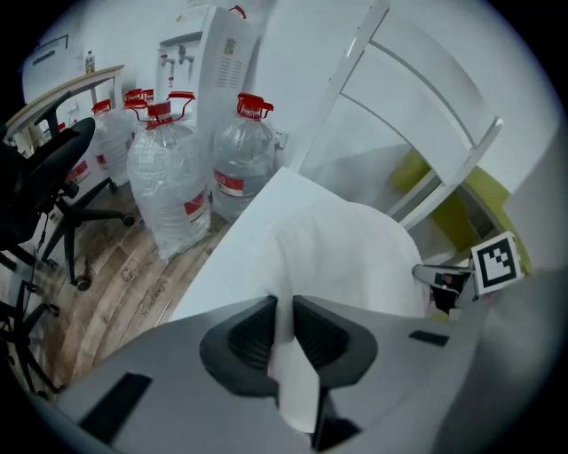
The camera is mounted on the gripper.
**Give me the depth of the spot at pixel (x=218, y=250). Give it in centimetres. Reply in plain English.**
The spot at pixel (x=218, y=250) lies at roughly 15.0 centimetres from the camera.

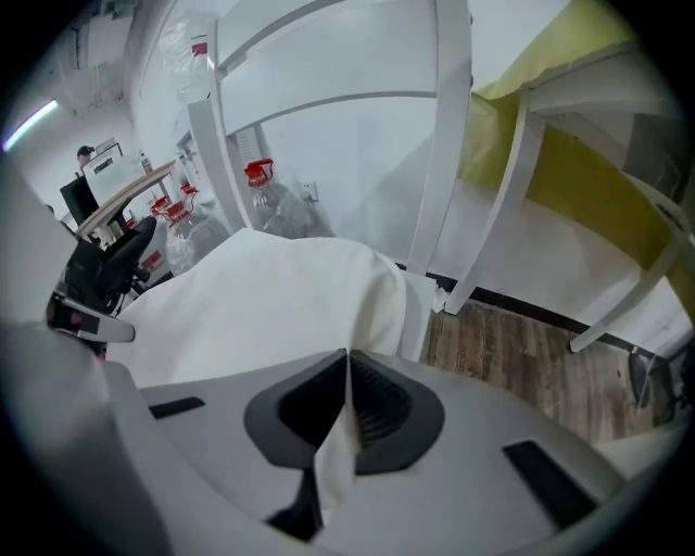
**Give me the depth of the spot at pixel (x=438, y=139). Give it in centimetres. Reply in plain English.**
The spot at pixel (x=438, y=139) lies at roughly 11.3 centimetres from the camera.

